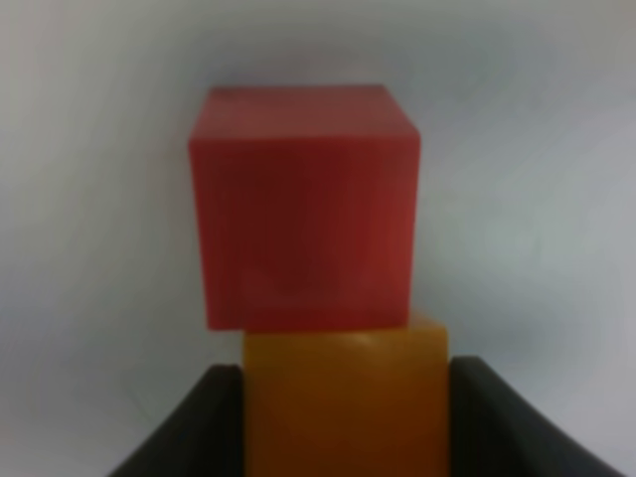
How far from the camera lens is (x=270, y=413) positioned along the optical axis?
0.115 m

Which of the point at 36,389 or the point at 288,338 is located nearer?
the point at 288,338

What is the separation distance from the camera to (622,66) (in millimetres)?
143

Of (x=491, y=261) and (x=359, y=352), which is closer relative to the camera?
(x=359, y=352)

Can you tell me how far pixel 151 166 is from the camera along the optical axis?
14.5 centimetres

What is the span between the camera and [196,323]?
0.167 metres

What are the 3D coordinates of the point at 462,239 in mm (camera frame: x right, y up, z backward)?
(38, 0, -162)

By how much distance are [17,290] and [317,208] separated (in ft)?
0.310

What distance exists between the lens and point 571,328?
0.178m

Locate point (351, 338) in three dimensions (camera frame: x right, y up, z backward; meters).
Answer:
(0.006, -0.019, -0.115)

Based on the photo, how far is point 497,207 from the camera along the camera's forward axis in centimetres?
15.8

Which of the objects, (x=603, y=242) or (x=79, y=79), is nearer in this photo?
(x=79, y=79)

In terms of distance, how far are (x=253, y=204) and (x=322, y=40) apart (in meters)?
0.050

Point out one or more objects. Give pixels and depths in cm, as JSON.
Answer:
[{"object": "red block", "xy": [304, 205], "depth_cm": 10.6}, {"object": "orange block", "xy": [346, 398], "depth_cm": 11.5}]

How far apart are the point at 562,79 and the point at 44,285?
0.138 meters

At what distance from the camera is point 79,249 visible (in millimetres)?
153

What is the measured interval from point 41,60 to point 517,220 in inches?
4.73

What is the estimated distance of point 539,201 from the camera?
6.23 inches
